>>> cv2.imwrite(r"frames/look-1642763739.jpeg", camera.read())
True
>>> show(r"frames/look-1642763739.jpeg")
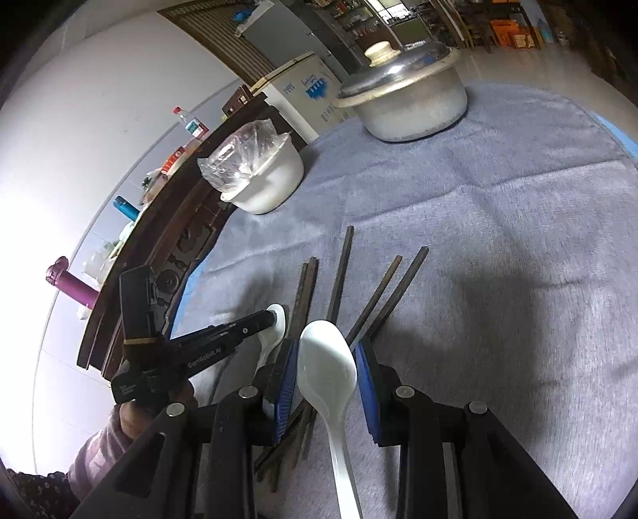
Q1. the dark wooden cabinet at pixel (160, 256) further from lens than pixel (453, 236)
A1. yes

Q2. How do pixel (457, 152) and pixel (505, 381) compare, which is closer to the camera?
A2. pixel (505, 381)

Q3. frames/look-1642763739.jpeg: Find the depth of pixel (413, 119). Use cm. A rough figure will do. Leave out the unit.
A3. 25

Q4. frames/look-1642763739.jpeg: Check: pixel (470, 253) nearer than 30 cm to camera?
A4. yes

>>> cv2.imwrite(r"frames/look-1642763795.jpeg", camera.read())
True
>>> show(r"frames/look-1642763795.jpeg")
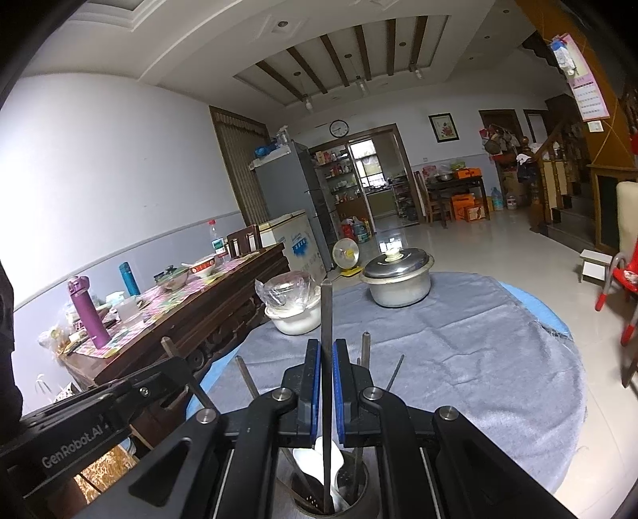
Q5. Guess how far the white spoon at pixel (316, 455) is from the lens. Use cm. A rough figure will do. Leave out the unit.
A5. 19

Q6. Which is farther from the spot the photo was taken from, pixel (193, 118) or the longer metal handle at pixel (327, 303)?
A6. pixel (193, 118)

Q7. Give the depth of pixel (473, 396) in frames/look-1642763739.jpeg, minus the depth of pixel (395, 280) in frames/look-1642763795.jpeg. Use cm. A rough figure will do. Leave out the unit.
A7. -47

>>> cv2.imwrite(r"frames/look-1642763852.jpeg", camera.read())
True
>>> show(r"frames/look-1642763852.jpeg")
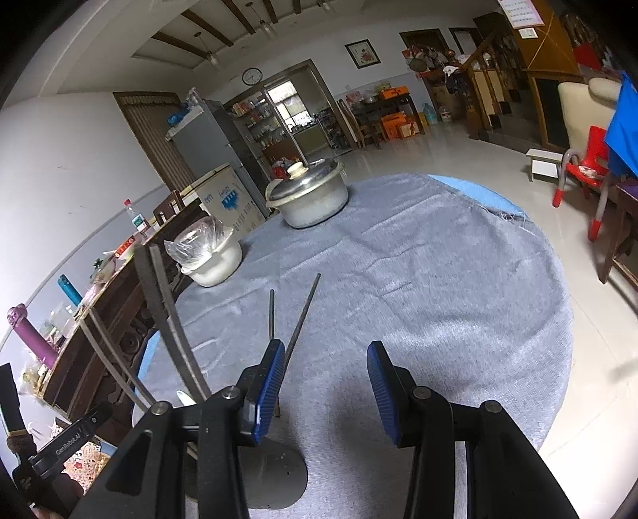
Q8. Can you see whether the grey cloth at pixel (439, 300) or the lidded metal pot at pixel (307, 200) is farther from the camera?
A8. lidded metal pot

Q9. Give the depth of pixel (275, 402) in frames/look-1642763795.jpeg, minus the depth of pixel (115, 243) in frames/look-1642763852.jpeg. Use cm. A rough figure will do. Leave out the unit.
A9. -125

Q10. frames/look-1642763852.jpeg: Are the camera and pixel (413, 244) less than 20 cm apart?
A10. no

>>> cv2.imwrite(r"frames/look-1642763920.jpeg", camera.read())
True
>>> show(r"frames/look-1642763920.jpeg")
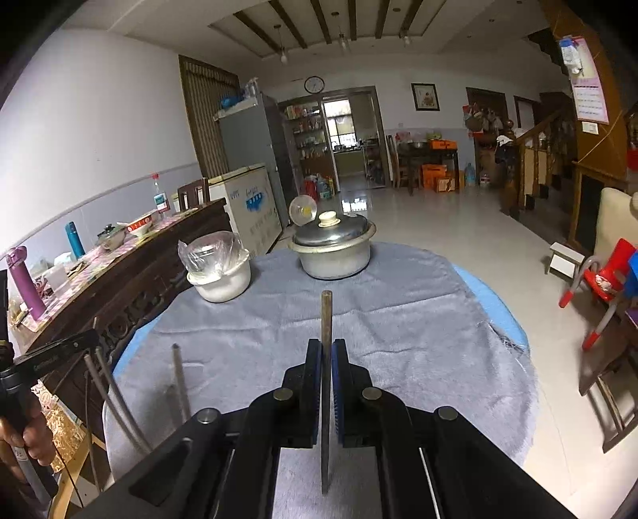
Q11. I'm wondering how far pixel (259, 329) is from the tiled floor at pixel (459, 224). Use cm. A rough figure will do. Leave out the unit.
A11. 248

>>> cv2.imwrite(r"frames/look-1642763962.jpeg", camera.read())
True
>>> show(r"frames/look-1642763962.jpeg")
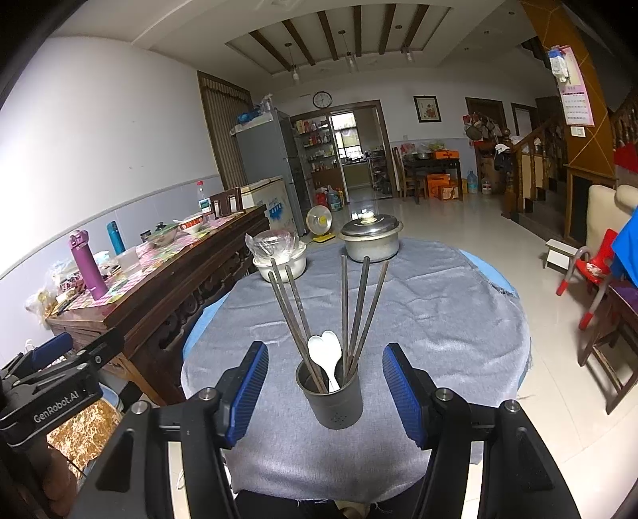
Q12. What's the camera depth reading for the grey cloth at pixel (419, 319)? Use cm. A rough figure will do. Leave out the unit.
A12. 48

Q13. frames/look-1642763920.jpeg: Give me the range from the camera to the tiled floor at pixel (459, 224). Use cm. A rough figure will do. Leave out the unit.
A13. 226

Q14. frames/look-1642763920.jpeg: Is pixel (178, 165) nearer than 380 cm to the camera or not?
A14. yes

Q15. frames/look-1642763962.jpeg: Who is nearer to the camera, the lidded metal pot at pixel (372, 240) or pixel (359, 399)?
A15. pixel (359, 399)

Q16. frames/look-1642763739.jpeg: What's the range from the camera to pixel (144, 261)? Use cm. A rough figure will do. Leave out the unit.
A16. 44

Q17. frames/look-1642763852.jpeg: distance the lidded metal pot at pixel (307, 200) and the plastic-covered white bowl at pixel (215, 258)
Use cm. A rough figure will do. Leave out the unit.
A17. 25

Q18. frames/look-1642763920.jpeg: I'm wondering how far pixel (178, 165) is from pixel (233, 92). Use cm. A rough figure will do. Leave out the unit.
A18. 198

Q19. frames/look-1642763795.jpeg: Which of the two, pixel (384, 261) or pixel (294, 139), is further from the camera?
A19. pixel (294, 139)

